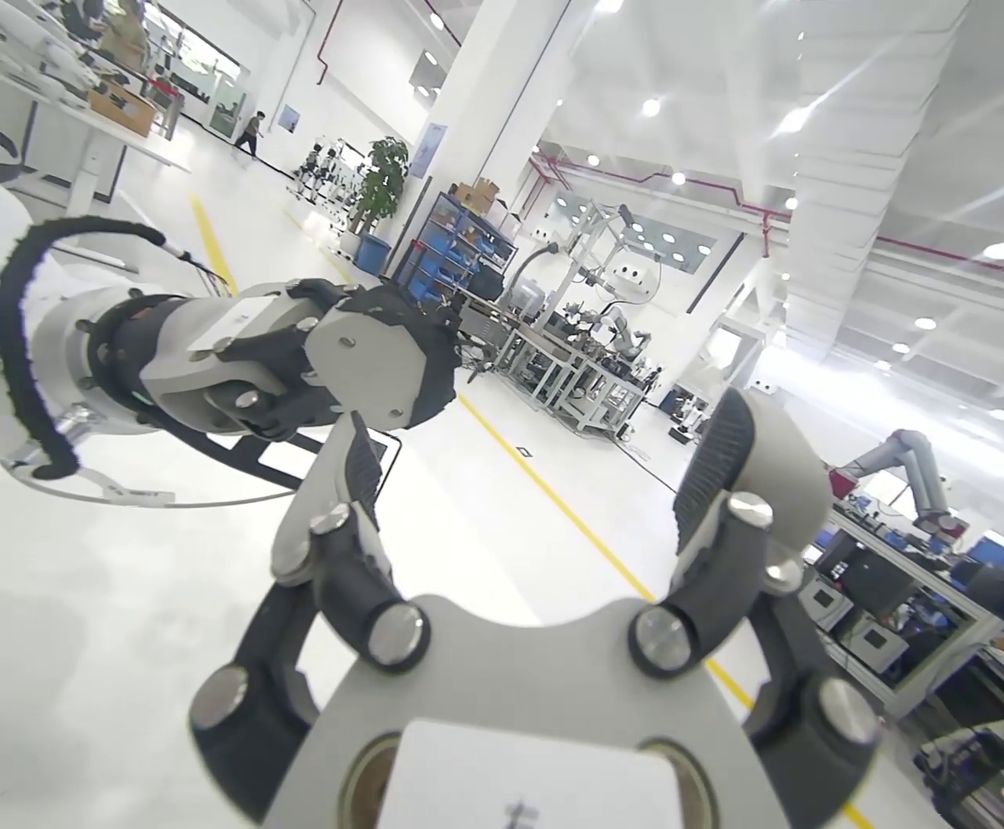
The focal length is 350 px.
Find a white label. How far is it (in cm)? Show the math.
Position in the image: (455, 776)
Opposite edges: (391, 774), (674, 774)
Size in pixels = 674 - 391 = 283 px
True size: about 3.3 cm
Depth = focal length * true size / size in pixels = 350 * 3.3 / 283 = 4.1 cm
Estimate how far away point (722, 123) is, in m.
4.57
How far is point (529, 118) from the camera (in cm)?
514.8
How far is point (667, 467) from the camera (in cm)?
468.9
